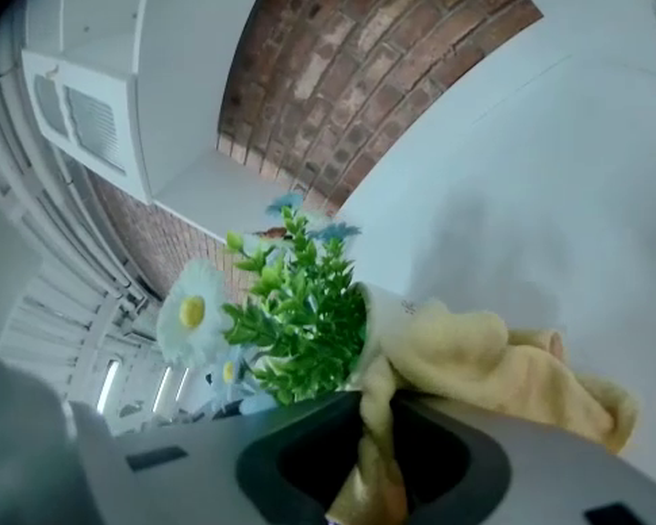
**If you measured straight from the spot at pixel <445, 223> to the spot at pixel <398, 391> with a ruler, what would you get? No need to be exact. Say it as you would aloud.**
twenty-two centimetres

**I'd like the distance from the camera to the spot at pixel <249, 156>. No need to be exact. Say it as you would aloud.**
sixty-five centimetres

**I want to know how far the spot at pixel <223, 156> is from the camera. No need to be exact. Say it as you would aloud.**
fifty-eight centimetres

